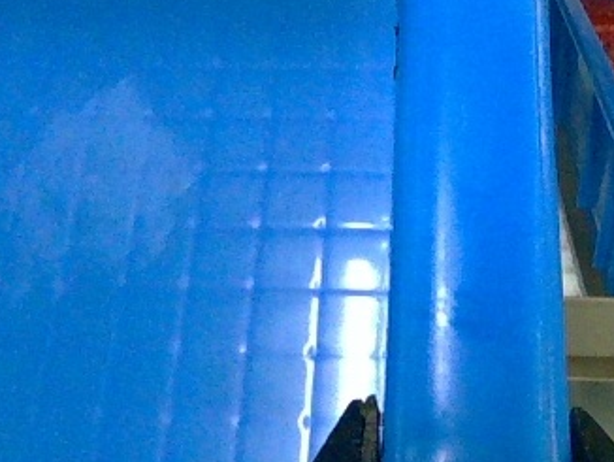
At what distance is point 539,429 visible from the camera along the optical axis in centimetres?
7.1

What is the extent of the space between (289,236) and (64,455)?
9.4cm

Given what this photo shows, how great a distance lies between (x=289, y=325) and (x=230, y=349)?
0.02 meters

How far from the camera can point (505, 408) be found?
0.07 meters

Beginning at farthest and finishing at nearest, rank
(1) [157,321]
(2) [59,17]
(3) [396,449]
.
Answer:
1. (2) [59,17]
2. (1) [157,321]
3. (3) [396,449]

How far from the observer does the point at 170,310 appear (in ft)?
0.80

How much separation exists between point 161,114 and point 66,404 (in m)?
0.10

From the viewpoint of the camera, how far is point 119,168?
0.27 meters

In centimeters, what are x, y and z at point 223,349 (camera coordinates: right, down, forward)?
(-2.5, 3.7, 23.5)

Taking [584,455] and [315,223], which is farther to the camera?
[315,223]

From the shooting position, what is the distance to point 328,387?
0.23 m

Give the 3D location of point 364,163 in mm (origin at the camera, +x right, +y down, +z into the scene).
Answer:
(20, -23, 255)

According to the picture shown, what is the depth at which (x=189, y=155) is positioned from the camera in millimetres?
264

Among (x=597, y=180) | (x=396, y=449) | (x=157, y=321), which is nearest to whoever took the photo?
(x=396, y=449)

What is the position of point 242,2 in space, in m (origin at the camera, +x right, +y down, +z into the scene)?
(-0.024, -0.085, 0.287)

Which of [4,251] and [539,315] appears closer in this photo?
[539,315]

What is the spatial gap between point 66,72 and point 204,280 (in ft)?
0.32

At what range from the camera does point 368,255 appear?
0.794 ft

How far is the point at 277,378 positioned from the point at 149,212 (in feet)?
0.24

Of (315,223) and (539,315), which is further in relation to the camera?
(315,223)

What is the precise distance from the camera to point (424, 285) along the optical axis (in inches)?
3.08

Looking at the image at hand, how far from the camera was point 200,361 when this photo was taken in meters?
0.23

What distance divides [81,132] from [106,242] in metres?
0.04
